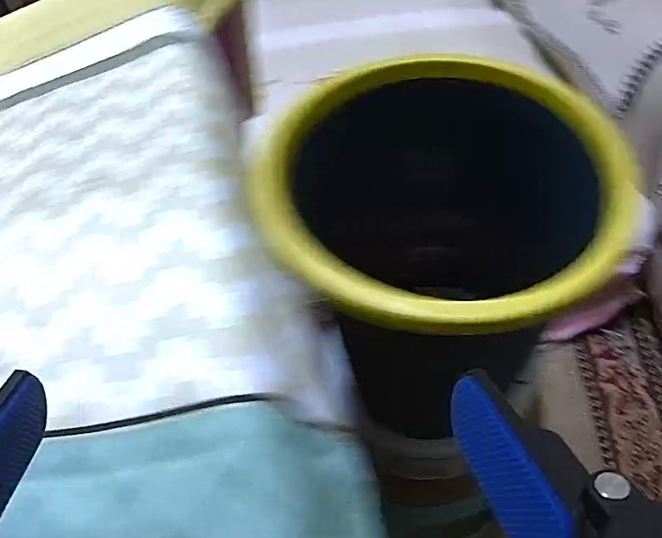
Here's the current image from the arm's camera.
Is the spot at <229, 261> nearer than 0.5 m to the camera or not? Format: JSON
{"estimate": true}
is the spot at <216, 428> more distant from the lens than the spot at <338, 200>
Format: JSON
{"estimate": false}
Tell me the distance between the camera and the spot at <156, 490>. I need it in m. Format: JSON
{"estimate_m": 0.152}
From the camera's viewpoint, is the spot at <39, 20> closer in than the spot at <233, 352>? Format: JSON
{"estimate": false}
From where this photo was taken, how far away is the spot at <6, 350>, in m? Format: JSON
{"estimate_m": 0.191}
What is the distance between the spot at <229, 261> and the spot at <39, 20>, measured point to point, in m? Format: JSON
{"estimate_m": 0.388}
